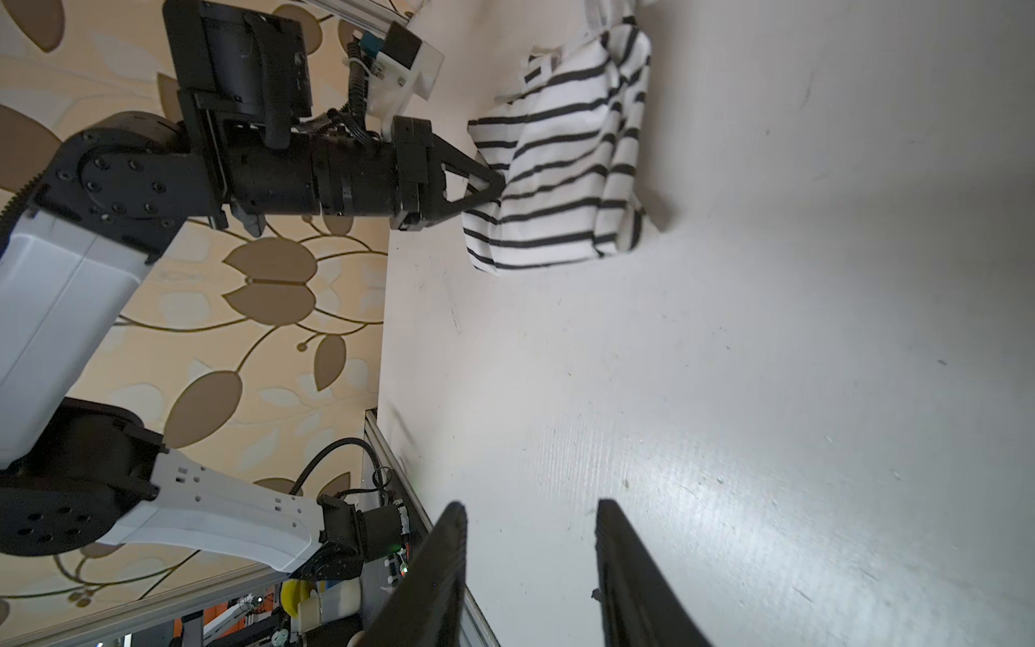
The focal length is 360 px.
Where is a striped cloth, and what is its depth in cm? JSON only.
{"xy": [558, 138], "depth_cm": 27.3}
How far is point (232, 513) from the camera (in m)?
0.363
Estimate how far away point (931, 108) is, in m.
0.129
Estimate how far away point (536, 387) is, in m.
0.310
